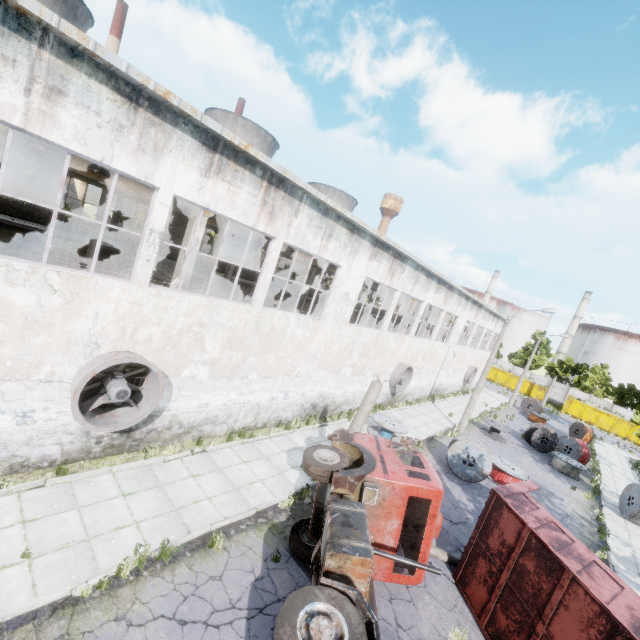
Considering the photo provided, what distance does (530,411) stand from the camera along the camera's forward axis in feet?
118

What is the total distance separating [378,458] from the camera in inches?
350

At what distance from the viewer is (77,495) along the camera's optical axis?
813 cm

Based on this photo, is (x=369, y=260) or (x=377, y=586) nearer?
(x=377, y=586)

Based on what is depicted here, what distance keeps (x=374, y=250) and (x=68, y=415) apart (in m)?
13.3

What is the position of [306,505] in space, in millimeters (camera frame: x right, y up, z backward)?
(-443, -6082, -10492)

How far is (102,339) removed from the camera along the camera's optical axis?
8508 mm

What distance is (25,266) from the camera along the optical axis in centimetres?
695

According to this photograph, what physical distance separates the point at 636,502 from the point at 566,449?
7275 mm

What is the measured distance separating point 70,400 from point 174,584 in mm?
5214

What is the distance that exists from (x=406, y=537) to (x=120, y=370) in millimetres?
10069

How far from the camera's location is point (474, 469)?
15945 mm

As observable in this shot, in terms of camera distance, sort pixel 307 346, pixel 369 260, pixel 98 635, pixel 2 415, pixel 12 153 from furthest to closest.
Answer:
pixel 12 153 > pixel 369 260 > pixel 307 346 > pixel 2 415 > pixel 98 635

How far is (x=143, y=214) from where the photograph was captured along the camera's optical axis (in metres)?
29.0

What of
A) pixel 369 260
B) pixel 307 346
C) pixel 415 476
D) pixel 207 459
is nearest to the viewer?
pixel 415 476

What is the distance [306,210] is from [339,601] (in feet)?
36.1

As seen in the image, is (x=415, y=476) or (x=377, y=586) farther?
(x=415, y=476)

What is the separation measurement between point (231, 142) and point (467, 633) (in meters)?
14.3

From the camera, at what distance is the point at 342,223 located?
13.6 metres

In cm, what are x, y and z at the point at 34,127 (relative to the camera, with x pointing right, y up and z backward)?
(-567, 382, -636)

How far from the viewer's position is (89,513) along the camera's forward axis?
7.79m

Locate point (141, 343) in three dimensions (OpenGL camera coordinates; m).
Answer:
(-5.17, -0.68, -9.27)

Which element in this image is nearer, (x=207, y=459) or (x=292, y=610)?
(x=292, y=610)
